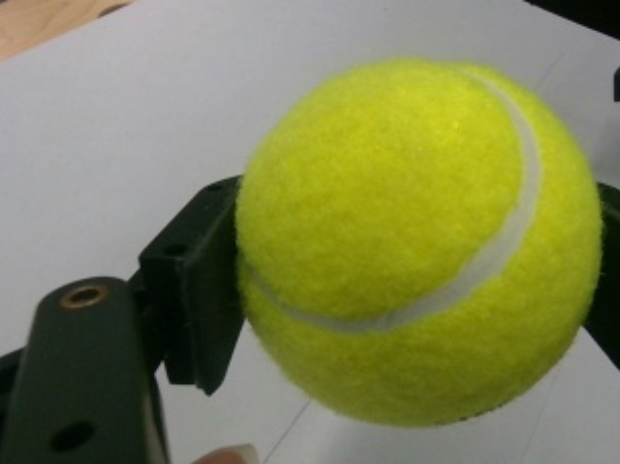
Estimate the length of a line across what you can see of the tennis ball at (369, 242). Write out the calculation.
Physical size ≈ 6.3 cm
Endpoints: (238, 242), (598, 242)
Apparent size = 598 - 238 = 360 px
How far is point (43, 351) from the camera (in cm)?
6.2
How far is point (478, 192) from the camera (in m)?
0.064
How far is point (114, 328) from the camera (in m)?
0.067
